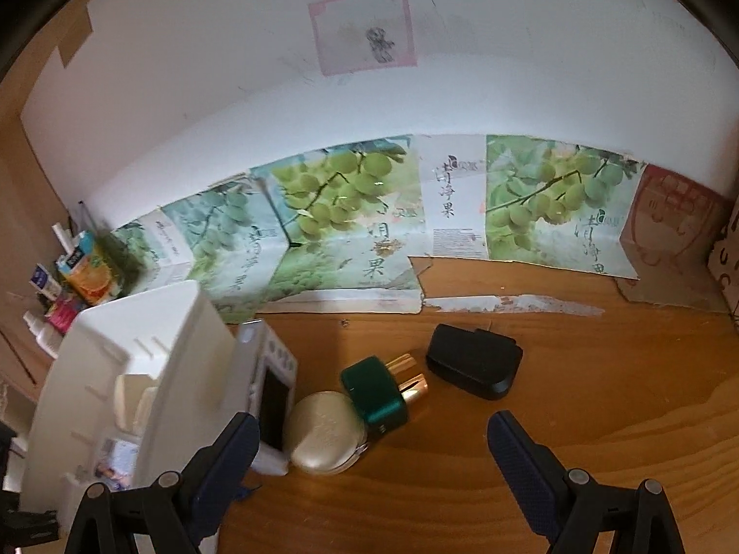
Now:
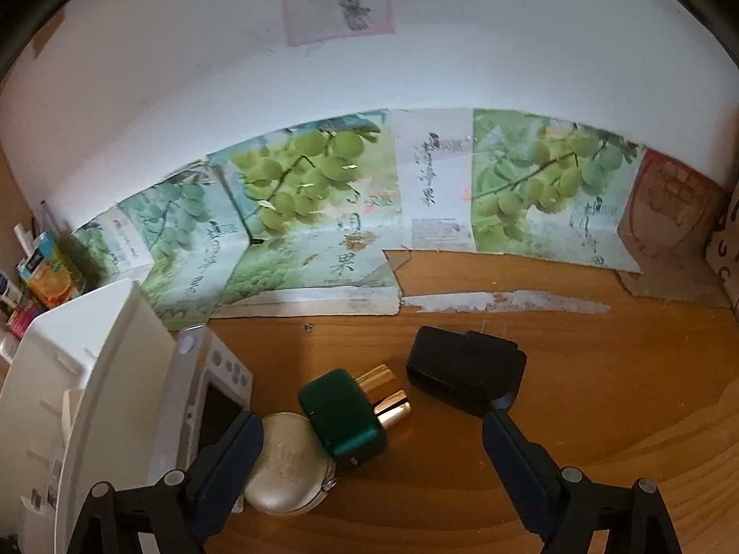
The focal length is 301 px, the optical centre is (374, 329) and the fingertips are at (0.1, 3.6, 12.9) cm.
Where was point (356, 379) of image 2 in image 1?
[386, 364]
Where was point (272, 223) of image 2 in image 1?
[309, 229]
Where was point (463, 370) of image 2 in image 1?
[470, 359]
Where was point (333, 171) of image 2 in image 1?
[364, 186]
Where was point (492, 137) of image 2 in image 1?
[504, 159]
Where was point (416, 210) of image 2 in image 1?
[438, 221]
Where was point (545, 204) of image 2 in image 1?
[552, 216]
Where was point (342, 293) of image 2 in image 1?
[373, 294]
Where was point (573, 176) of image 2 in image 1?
[577, 191]
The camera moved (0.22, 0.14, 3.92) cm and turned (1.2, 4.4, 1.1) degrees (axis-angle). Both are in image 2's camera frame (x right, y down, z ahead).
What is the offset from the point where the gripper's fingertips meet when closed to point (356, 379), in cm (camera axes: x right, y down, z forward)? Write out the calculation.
In image 1: (386, 364)
Lens distortion: small
Without the rotation = (386, 364) rotated by (-1.2, -4.4, -1.1) degrees = (364, 370)
Disparity in y = 370 − 379 = -9 px, too small to triangulate
Depth by eye ≈ 13.5 cm
Right of the camera = (x − centre x) × depth / focal length = (356 − 374) × 13.5 / 301 = -0.8 cm
Down from the camera = (y − centre y) × depth / focal length = (379 − 329) × 13.5 / 301 = 2.2 cm
From the fingertips = (right, down, depth) − fingertips = (-0.8, 2.2, 13.5) − (0.1, 3.6, 12.9) = (-0.9, -1.4, 0.6) cm
Would closing now pinch that exact spot? maybe
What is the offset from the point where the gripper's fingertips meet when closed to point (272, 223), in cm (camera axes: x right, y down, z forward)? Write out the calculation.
In image 1: (309, 229)
Lens distortion: too large to triangulate
Depth by eye ≈ 26.1 cm
Right of the camera ≈ -9.7 cm
Down from the camera ≈ -10.0 cm
From the fingertips = (right, down, depth) − fingertips = (-9.7, -10.0, 26.1) − (0.1, 3.6, 12.9) = (-9.8, -13.6, 13.2) cm
Would closing now pinch that exact spot? no
